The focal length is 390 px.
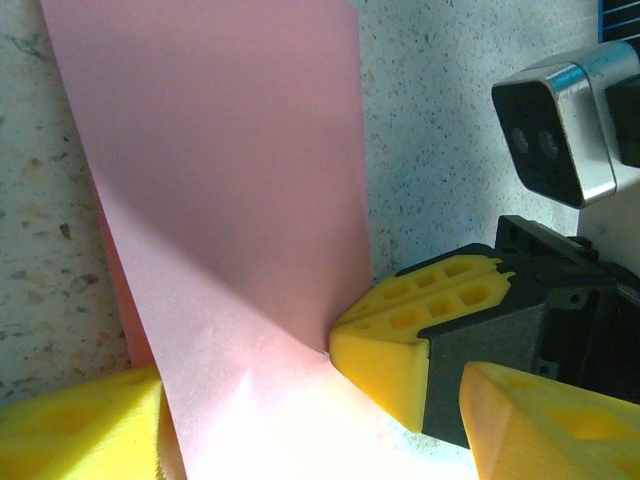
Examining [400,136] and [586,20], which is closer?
[400,136]

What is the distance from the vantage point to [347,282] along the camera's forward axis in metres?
0.15

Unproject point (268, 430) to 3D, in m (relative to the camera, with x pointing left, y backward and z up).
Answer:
(0.017, -0.126, -0.062)

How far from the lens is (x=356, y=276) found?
0.506ft

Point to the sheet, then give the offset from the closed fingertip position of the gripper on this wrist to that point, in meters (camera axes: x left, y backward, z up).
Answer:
(230, 180), offset (0.027, -0.019, 0.051)

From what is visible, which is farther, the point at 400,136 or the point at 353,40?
the point at 400,136

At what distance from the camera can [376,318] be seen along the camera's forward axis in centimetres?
13.4

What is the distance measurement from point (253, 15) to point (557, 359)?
0.470 feet

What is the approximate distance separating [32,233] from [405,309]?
0.348 ft

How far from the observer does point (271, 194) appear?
4.85 inches

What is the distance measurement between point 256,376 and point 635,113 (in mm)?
126

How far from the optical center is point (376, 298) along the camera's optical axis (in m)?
0.15

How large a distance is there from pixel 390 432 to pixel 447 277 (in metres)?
0.08

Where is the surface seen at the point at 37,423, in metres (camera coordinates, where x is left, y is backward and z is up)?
(0.048, -0.065, -0.031)

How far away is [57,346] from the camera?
0.275 feet

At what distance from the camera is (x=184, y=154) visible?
0.10 m

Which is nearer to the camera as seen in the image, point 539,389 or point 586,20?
point 539,389

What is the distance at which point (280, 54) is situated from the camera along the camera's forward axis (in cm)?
12.3
